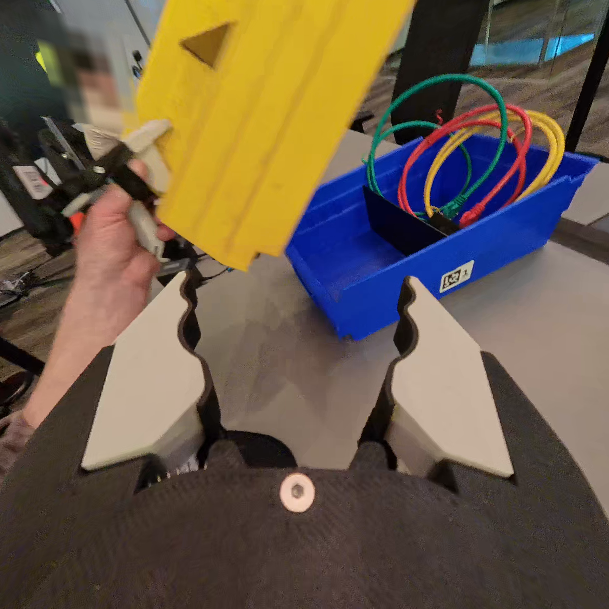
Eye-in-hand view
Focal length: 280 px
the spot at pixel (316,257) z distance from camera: 0.47 metres
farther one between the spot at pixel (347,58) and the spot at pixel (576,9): the spot at pixel (576,9)
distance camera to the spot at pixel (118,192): 0.28 metres
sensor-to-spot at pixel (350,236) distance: 0.47 metres
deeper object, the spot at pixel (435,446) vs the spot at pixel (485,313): the spot at pixel (485,313)
